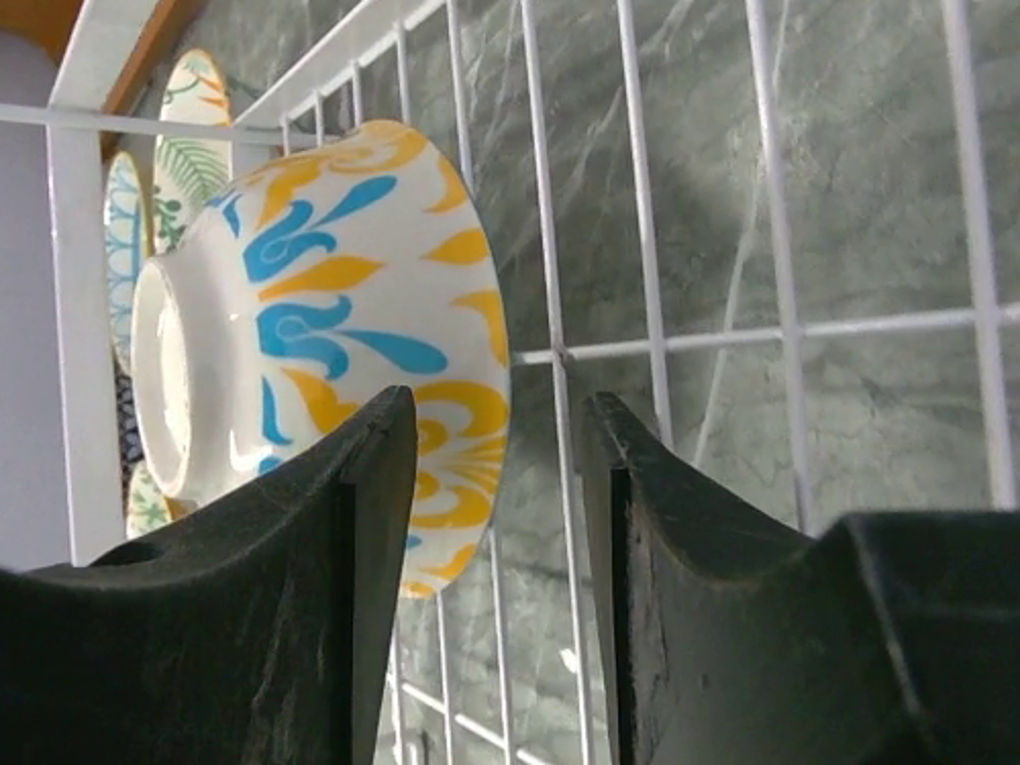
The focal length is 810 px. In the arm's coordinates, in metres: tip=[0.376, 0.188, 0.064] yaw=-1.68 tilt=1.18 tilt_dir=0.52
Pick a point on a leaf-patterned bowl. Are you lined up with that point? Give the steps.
Leaf-patterned bowl: pixel (331, 282)
Spot straight below the gripper: (714, 378)
Offset right in the image ≈ -0.038 m
Offset up in the image ≈ 0.021 m
Image right, in the arm's axes = (cos(yaw), sin(yaw)) = (cos(-1.68), sin(-1.68)) = (-0.109, -0.994)
Image up, in the arm's axes = (-sin(yaw), cos(yaw)) = (0.994, -0.109)
Move = offset right * image right + offset up * image up = -0.038 * (-0.109, -0.994) + 0.021 * (0.994, -0.109) = (0.025, 0.035) m
New position = tip + move = (0.376, 0.188) + (0.025, 0.035) = (0.401, 0.223) m
Distance to move = sqrt(0.025^2 + 0.035^2) = 0.043 m
Lined up (within 0.02 m)? 0.043 >= 0.02, so no
